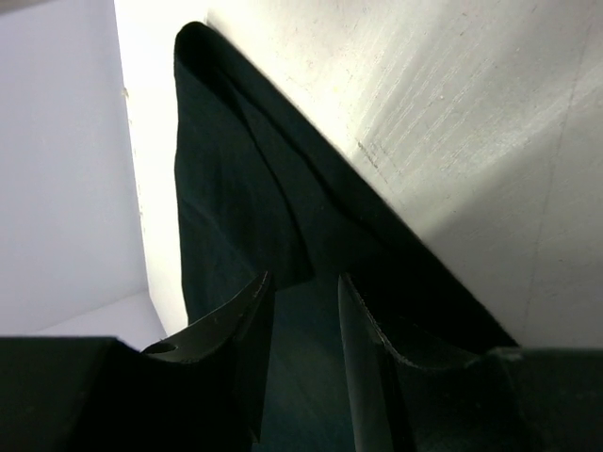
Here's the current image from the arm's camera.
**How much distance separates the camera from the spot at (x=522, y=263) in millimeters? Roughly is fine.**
87 mm

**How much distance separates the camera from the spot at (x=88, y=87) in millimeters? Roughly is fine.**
379 mm

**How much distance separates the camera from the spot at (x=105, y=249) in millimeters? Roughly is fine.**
656 mm

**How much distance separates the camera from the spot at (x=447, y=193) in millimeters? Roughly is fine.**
99 mm

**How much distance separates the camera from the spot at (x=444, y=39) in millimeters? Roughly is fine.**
84 mm

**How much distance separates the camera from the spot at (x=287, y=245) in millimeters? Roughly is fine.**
183 mm

